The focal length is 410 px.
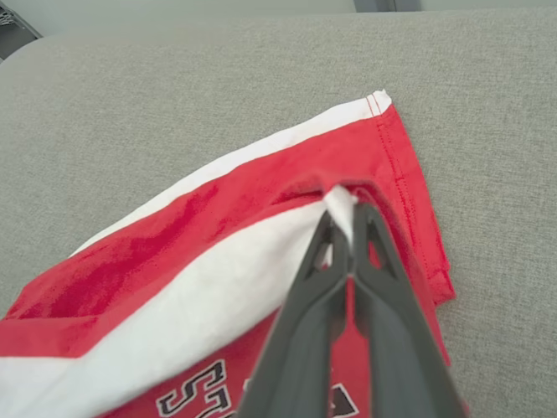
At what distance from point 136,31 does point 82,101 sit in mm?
130

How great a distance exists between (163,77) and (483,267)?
359 mm

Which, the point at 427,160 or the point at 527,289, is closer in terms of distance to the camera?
the point at 527,289

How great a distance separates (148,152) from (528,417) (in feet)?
1.101

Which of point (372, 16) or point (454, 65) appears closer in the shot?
point (454, 65)

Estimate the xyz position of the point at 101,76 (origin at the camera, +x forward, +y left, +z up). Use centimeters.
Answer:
(48.9, 19.8, 15.0)

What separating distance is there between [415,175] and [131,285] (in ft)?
0.675

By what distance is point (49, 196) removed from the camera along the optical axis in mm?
409

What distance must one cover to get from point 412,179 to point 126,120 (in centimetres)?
29.0

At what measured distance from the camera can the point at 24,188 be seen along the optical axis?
433 millimetres

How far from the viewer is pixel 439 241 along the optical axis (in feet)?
0.759

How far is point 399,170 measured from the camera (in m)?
0.262

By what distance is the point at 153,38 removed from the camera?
0.506m

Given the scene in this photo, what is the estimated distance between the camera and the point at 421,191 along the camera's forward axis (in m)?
0.251

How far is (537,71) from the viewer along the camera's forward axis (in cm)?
26.8

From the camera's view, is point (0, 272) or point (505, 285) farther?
point (0, 272)

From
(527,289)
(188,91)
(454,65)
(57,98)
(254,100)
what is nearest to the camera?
(527,289)

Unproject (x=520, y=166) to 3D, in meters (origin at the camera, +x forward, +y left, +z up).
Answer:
(0.238, -0.149, 0.026)

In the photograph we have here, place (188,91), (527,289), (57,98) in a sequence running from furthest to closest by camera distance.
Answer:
(57,98)
(188,91)
(527,289)

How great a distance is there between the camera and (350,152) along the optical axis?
28.4 cm

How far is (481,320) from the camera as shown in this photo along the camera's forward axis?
0.692 ft

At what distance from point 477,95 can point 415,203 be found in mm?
101

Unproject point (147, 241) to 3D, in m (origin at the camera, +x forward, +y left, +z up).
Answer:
(0.309, 0.090, -0.023)
